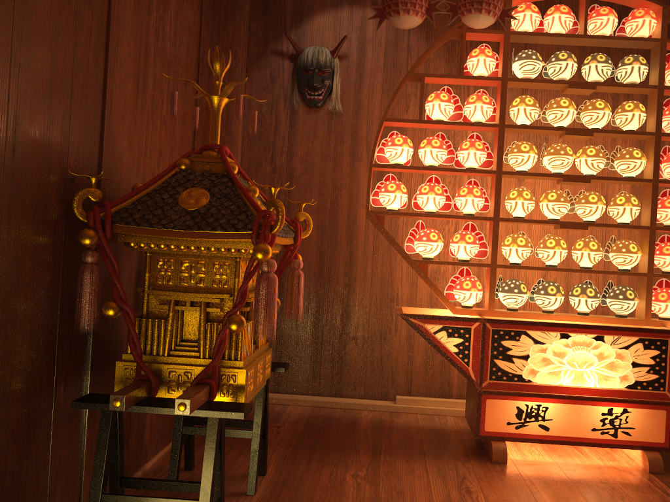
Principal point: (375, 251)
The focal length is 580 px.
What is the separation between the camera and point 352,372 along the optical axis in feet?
11.0

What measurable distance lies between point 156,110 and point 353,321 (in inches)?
66.1

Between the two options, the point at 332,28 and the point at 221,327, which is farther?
the point at 332,28

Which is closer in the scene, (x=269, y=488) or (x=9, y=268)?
(x=9, y=268)

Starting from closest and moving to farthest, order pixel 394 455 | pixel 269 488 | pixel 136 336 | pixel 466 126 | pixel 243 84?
1. pixel 136 336
2. pixel 269 488
3. pixel 394 455
4. pixel 466 126
5. pixel 243 84

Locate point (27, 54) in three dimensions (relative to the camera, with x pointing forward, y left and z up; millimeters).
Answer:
(1386, 833, 471)

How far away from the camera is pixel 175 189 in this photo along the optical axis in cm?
173

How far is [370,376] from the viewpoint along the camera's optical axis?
336 cm

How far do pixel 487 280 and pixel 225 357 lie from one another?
1.47 m

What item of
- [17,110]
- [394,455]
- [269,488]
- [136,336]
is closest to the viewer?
[17,110]

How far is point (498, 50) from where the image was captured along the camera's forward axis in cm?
335

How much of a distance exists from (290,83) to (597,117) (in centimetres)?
171

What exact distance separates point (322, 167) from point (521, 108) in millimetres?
1202

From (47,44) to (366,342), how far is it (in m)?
2.31

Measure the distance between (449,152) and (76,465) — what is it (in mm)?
2002

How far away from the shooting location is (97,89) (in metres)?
1.72

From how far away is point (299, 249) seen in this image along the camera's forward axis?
3367 millimetres

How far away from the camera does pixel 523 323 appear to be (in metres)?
2.59

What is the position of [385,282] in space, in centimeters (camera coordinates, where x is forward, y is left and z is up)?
(336, -6, -18)

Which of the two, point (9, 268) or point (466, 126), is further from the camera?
point (466, 126)

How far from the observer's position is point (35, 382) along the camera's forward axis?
1.49 meters

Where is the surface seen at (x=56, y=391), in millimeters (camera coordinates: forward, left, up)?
(1593, 878, -388)

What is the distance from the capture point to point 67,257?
1.61m
